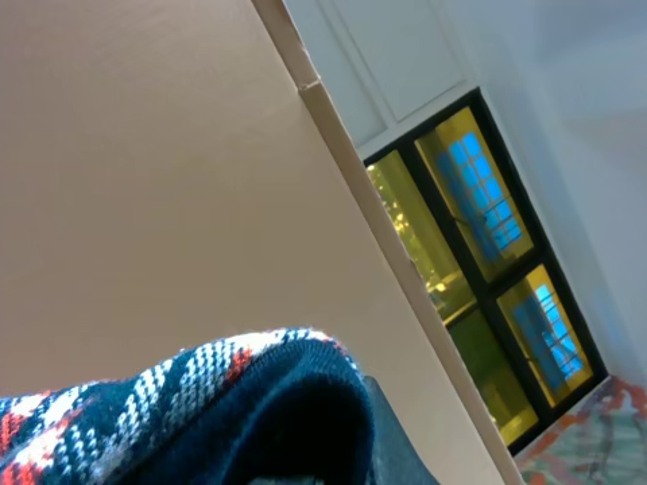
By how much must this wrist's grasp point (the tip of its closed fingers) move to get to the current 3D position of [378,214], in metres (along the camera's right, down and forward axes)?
(0.063, -0.068, 0.442)

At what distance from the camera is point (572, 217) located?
1578 mm

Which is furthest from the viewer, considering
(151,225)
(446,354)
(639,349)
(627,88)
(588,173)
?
(639,349)

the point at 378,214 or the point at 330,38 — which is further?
the point at 330,38

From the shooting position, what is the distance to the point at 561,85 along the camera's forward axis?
135.5cm

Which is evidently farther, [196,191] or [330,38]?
[330,38]

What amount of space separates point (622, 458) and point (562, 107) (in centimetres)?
138.8

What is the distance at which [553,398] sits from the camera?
1909 millimetres

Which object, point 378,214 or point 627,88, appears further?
point 627,88

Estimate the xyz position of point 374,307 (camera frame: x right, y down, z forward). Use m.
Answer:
(0.068, 0.087, 0.580)

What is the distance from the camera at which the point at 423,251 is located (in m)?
1.704

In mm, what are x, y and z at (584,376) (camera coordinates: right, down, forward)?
(1194, 614, 1917)

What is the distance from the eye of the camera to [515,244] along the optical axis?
1.754 metres

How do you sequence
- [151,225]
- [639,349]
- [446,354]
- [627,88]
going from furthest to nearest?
[639,349] > [627,88] > [446,354] > [151,225]

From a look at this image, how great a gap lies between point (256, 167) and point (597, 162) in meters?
1.321

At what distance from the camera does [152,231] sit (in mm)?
505

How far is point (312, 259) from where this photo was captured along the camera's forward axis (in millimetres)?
549

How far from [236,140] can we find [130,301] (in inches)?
8.72

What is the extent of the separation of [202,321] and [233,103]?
258mm

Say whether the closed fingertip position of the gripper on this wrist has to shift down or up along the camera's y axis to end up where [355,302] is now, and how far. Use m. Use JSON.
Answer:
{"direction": "down", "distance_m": 0.045}

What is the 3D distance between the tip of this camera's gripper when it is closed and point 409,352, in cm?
53.5

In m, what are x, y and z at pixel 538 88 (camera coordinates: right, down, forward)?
(0.725, -0.520, 1.425)

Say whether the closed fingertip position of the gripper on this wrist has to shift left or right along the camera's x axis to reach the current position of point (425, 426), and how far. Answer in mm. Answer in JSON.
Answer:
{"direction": "right", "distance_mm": 146}

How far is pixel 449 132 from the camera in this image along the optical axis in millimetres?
1630

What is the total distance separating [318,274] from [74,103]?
323 mm

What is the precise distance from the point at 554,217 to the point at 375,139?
767 millimetres

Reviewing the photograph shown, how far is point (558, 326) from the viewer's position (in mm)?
1842
